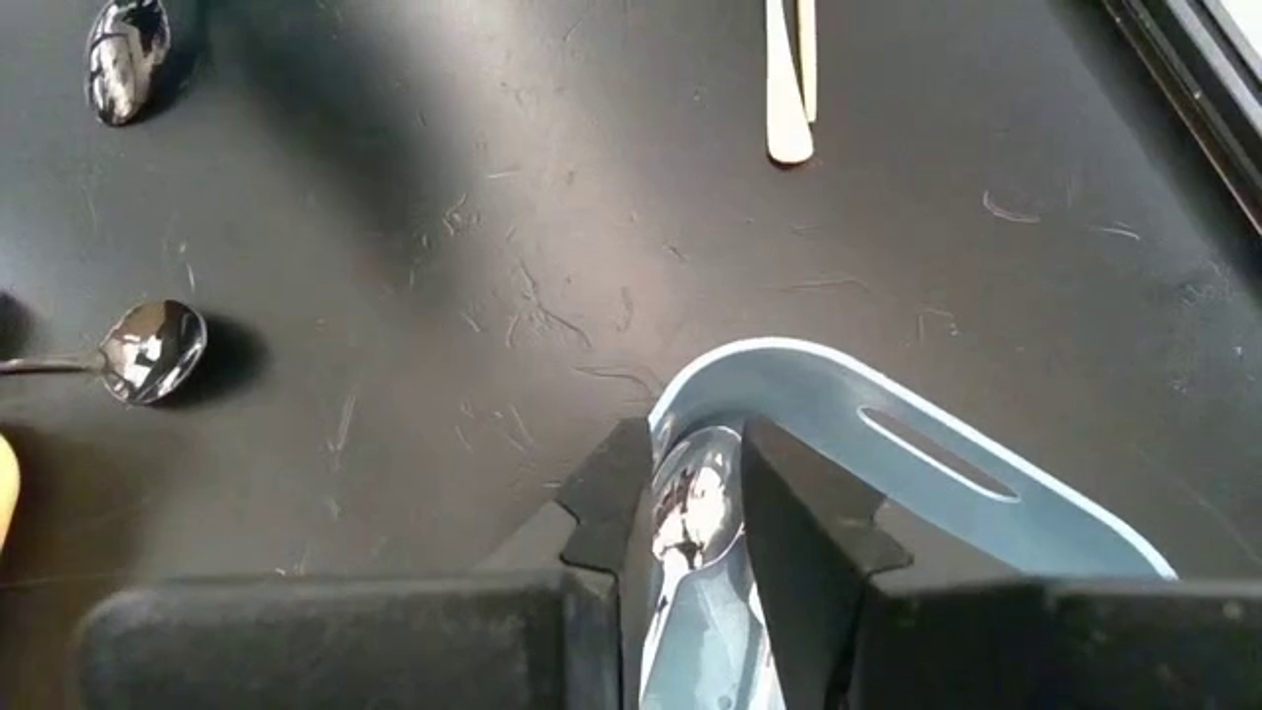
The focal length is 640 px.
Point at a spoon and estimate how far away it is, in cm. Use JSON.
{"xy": [129, 36], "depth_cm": 26.4}
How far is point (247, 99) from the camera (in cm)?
26.5
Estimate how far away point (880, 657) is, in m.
0.061
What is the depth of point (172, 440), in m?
0.238
